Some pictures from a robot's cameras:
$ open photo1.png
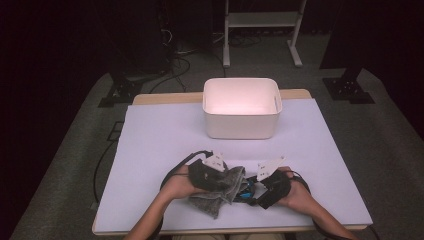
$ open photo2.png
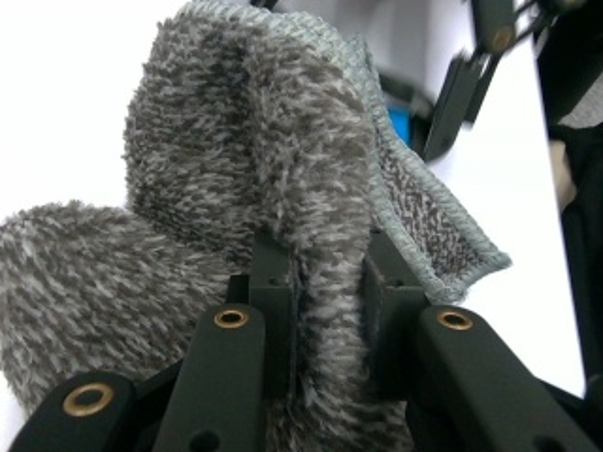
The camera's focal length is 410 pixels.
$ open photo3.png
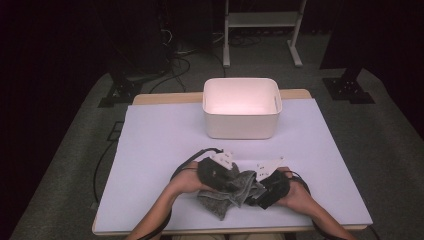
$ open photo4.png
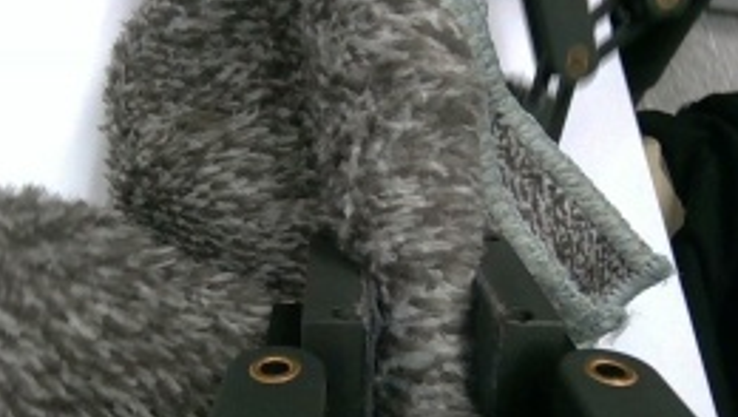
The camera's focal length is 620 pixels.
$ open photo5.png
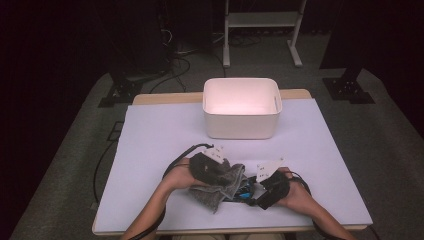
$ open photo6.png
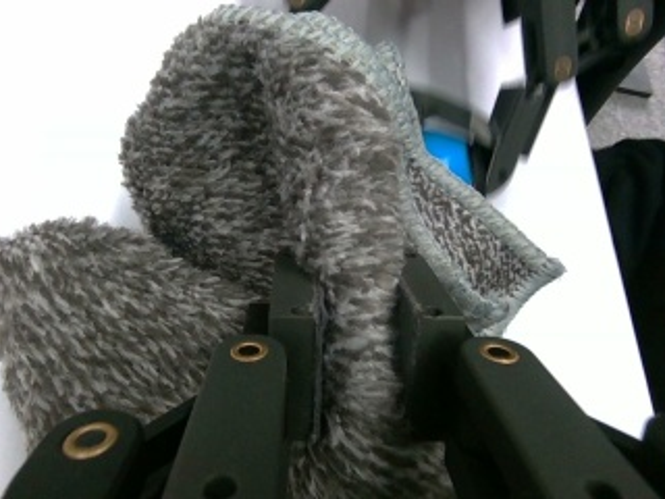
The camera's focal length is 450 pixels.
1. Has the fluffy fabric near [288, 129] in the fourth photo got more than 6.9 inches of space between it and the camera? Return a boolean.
False
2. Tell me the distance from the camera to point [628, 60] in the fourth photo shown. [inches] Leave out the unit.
17.2
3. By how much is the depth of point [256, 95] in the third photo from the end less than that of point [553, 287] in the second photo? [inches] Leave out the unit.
2.4
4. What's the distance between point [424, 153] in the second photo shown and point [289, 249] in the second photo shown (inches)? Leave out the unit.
3.4
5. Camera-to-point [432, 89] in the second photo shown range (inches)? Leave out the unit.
7.7
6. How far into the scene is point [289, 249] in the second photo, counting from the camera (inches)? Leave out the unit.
3.4
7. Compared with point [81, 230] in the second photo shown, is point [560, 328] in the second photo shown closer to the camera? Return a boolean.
False
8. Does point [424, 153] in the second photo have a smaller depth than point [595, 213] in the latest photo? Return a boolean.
True
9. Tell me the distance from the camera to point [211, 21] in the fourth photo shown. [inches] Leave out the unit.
4.0
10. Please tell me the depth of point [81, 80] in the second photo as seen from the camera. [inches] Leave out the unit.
6.9
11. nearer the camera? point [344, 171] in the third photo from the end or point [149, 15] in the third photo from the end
point [344, 171] in the third photo from the end
